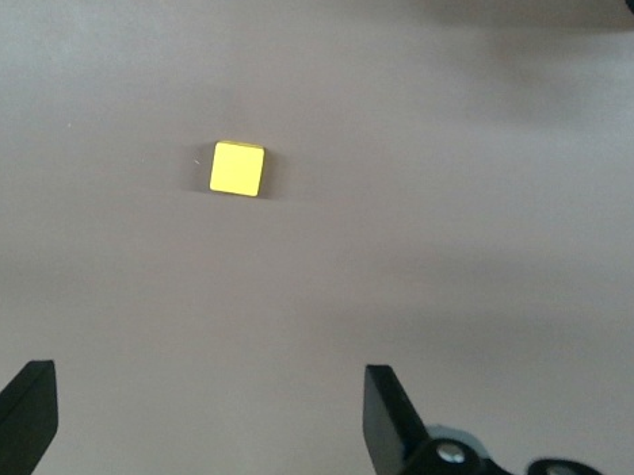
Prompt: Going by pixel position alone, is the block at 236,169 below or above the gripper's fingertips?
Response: The block at 236,169 appears above the gripper's fingertips in the photo.

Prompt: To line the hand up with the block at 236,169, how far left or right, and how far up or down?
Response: To center the block at 236,169 on the tool axis, the gripper moves 0.0 cm right and 3.4 cm up.

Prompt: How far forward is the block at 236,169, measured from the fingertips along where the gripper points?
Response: Along the gripper's pointing direction, the block at 236,169 lies ahead of the fingertips by 38.1 cm.

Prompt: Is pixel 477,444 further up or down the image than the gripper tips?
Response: Pixel 477,444 is further down in the image.

